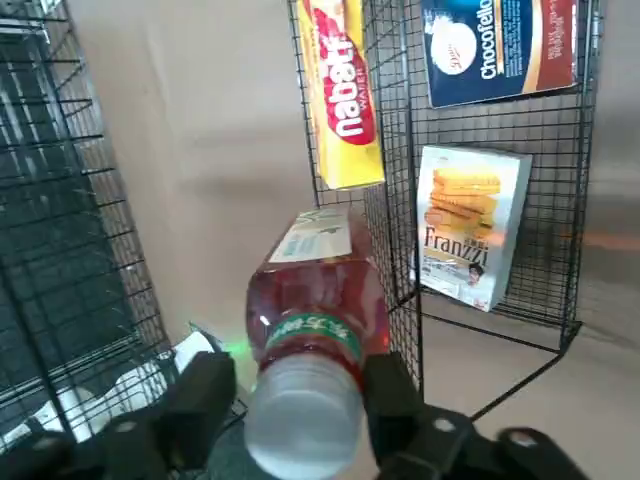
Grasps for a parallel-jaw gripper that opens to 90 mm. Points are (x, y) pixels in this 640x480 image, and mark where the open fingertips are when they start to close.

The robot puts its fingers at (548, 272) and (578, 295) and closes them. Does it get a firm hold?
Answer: No

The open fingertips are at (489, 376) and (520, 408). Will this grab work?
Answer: Yes

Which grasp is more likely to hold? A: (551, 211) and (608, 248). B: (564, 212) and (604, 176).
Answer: A

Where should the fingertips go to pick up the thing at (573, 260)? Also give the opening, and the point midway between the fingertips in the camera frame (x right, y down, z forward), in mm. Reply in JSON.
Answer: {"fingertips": [[564, 222], [598, 226]], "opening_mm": 26, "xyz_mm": [233, -18, 346]}

